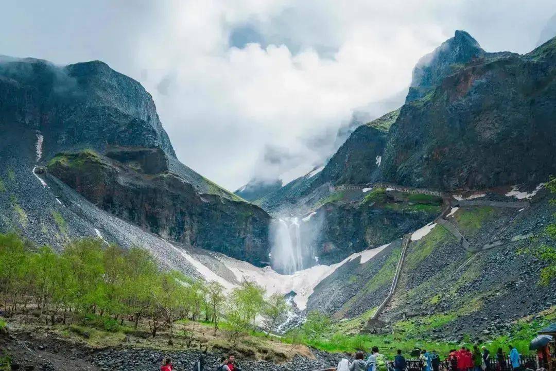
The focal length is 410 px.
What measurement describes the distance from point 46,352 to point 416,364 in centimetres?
2728

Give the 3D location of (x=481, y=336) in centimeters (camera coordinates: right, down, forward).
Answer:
(2018, 1504, 4066)

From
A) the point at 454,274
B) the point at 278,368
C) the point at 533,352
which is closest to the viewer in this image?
the point at 533,352

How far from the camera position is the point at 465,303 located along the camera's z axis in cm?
5219

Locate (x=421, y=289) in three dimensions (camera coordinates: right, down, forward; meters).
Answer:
(23.80, 17.20, 67.69)

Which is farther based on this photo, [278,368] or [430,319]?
[430,319]

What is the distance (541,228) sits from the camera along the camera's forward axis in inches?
2408

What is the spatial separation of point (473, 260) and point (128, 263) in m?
52.2

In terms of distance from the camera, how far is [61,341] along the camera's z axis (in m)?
33.1

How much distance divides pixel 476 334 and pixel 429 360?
21363 mm

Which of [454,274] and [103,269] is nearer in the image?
[103,269]

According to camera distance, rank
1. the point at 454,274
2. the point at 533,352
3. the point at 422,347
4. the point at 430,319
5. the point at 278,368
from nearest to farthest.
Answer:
the point at 533,352, the point at 278,368, the point at 422,347, the point at 430,319, the point at 454,274

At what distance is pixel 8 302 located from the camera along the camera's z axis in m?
41.1

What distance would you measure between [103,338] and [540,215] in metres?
66.9

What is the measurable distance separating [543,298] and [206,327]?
37622mm

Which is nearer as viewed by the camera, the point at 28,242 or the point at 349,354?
the point at 349,354

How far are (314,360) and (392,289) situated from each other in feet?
124

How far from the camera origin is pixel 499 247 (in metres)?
64.2

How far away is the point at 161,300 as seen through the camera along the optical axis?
148 feet

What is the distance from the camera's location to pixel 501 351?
2517cm

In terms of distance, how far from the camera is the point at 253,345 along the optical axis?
4203cm

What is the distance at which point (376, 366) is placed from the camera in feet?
60.0

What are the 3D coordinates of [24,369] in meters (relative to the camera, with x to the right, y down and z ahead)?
(-14.11, 10.27, 22.81)
